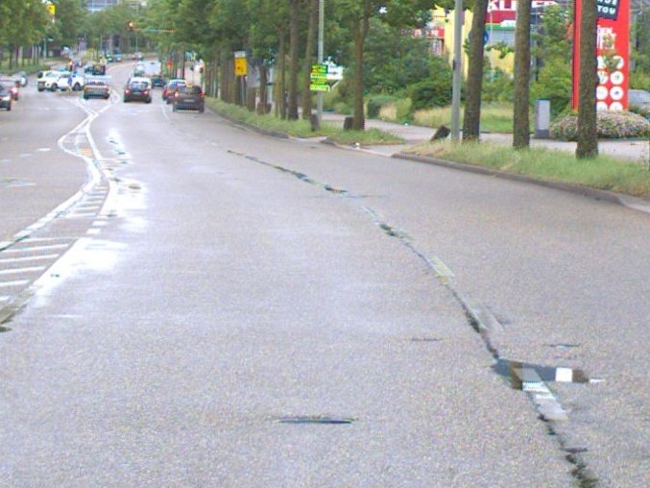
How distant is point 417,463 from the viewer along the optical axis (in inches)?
548

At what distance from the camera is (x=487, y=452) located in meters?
14.4

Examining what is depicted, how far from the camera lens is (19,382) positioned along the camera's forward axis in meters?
17.6

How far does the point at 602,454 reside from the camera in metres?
14.3

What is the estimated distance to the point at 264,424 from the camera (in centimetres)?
1554

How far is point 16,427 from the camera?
15.5m

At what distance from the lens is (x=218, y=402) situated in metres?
16.6

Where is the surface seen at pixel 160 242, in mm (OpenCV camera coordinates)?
(-1618, -12, 32591)

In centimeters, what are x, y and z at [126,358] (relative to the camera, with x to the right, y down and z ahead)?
(-116, 66, 1920)

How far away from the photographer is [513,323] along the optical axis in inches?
875

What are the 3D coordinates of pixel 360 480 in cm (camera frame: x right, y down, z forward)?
(14, 95, 1331)

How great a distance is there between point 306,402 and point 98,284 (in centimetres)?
944

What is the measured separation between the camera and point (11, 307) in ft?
77.7
